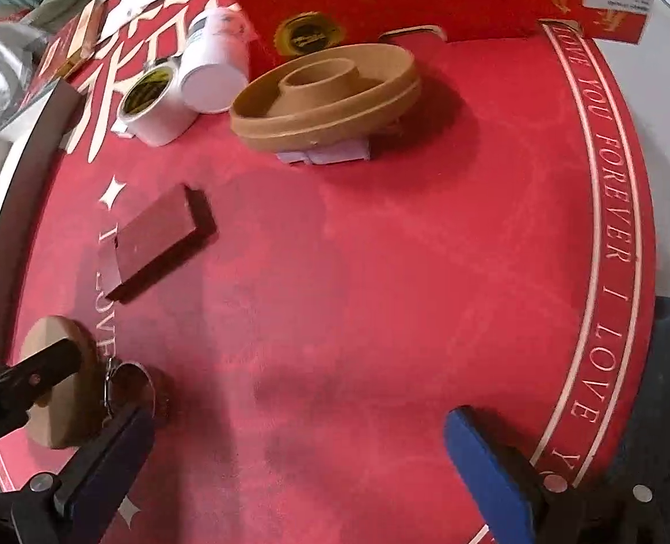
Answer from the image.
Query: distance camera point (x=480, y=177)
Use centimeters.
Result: 13.5cm
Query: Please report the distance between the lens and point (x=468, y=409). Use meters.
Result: 0.105m
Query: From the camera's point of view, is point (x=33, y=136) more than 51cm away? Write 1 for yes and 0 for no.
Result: 0
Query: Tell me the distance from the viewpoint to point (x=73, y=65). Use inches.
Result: 11.6in
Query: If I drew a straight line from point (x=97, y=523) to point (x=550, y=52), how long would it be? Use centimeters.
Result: 27.0cm
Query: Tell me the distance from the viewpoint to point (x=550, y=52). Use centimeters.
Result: 14.3cm
